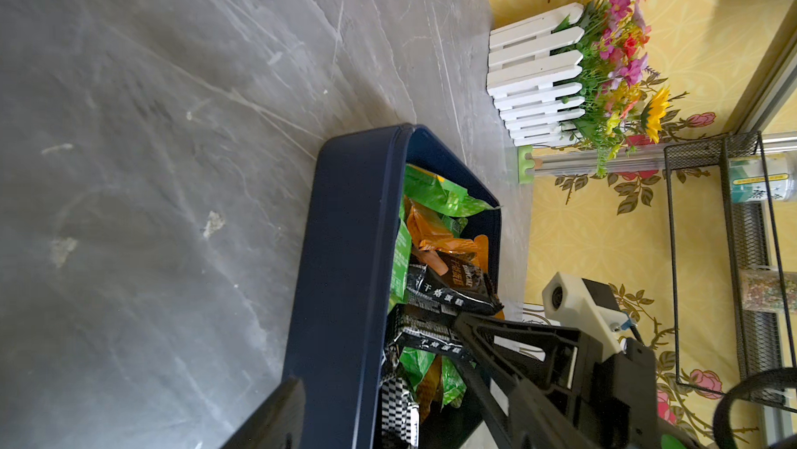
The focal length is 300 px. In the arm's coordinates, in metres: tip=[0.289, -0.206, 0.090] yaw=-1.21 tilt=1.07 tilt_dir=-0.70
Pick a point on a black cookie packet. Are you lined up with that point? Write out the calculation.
Black cookie packet: pixel (453, 288)
Spot straight below the gripper: (248, 340)
Gap right in the image ≈ 0.107 m
Gap up in the image ≈ 0.010 m
Image right, in the arm's axes = (cos(yaw), sin(yaw)) = (cos(-1.21), sin(-1.21)) = (0.353, -0.936)
Image up, in the arm's axes = (-sin(yaw), cos(yaw)) = (0.936, 0.353)
Move = gap right × image right + gap up × image up = 0.107 × (0.353, -0.936) + 0.010 × (0.936, 0.353) = (0.047, -0.097) m
Goal = tip + move = (0.289, -0.206) + (0.047, -0.097) = (0.336, -0.303) m
Distance to move = √(0.047² + (-0.097)²) = 0.108 m
Lined up (within 0.02 m)? 0.108 ≥ 0.02, so no
